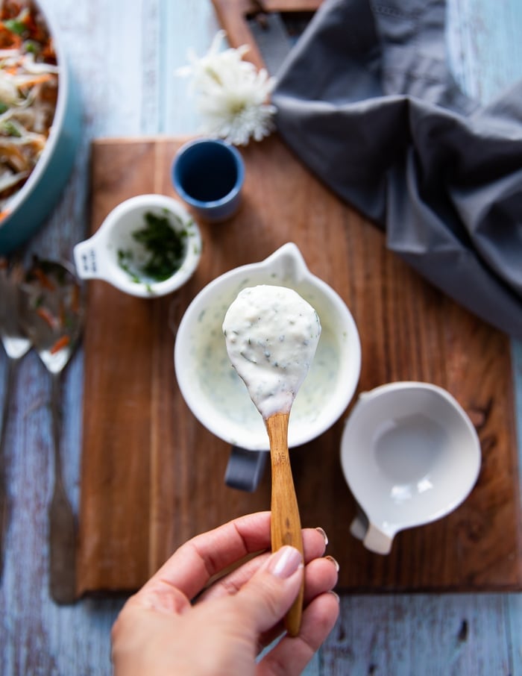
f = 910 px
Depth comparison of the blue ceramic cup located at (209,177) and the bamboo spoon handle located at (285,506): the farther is the blue ceramic cup.
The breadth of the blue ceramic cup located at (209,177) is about 47 mm.
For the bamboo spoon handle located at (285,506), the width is 13 mm.
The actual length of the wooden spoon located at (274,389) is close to 182 mm.
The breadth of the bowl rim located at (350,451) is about 89 mm.
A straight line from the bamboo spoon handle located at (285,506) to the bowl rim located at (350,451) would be 110 mm long.
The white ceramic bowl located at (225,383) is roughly 110 mm across.
